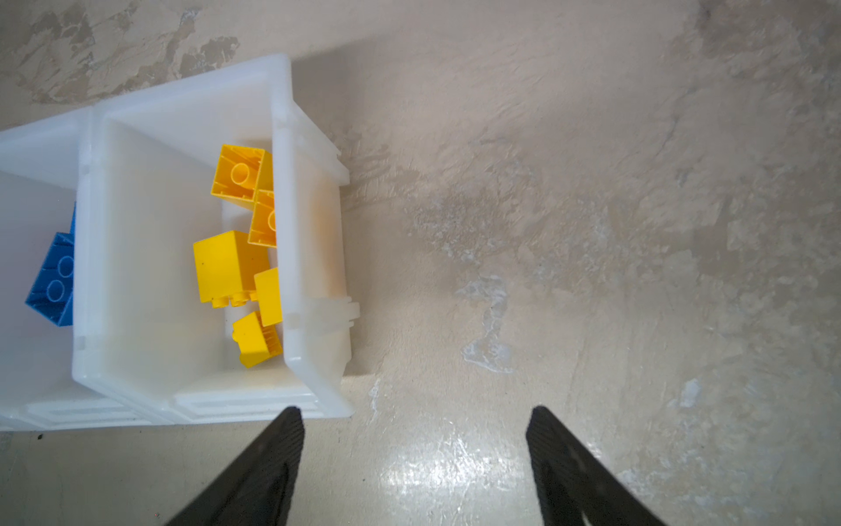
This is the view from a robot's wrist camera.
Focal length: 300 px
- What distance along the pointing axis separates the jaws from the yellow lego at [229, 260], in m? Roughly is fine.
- 0.11 m
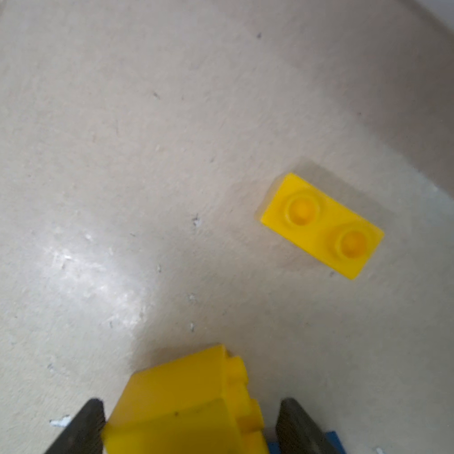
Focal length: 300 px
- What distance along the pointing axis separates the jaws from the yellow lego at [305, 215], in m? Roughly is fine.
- 0.02 m
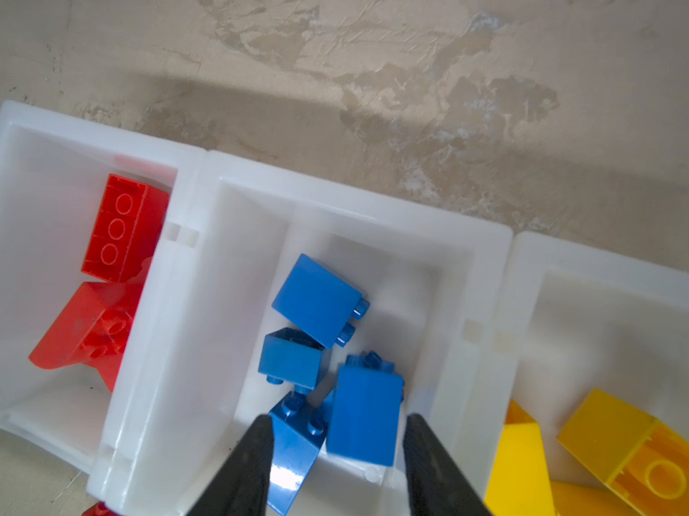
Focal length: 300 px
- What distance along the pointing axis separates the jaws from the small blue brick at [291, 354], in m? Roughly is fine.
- 0.06 m
